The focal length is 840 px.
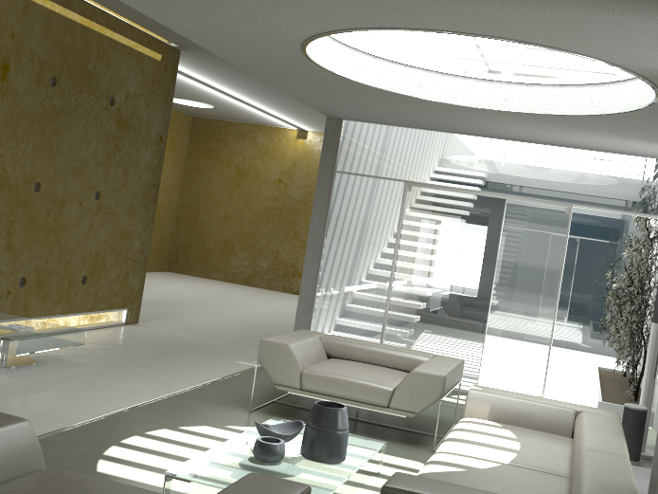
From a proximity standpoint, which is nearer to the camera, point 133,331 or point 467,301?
point 467,301

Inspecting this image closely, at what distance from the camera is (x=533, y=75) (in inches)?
263

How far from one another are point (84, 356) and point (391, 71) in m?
3.78

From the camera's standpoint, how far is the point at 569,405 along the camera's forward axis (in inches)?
220

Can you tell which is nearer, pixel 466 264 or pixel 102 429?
pixel 102 429

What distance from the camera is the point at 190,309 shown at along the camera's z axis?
40.2 ft

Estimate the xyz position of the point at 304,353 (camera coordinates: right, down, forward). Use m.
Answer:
(-0.19, 0.84, 6.68)

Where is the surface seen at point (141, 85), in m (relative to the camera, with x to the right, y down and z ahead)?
(-2.08, -1.79, 9.45)

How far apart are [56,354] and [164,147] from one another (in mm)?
3254

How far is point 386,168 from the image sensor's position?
9118 mm

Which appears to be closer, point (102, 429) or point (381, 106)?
point (102, 429)

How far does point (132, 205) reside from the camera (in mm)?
9666

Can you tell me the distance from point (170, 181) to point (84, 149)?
28.5 ft

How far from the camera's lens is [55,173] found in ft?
27.1

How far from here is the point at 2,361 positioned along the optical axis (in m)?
7.08

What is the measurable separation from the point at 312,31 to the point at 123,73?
4.43 meters

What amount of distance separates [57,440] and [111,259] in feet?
14.5

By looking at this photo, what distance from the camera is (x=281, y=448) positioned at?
4.65m

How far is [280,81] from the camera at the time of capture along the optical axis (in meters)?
7.35

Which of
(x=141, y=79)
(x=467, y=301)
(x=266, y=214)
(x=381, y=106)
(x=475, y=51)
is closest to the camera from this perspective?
(x=475, y=51)

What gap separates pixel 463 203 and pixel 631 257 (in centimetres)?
312

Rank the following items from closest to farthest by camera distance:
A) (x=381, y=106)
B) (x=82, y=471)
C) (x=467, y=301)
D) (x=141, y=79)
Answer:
(x=82, y=471) < (x=381, y=106) < (x=467, y=301) < (x=141, y=79)

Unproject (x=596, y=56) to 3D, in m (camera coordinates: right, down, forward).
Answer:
(1.50, -1.07, 4.61)
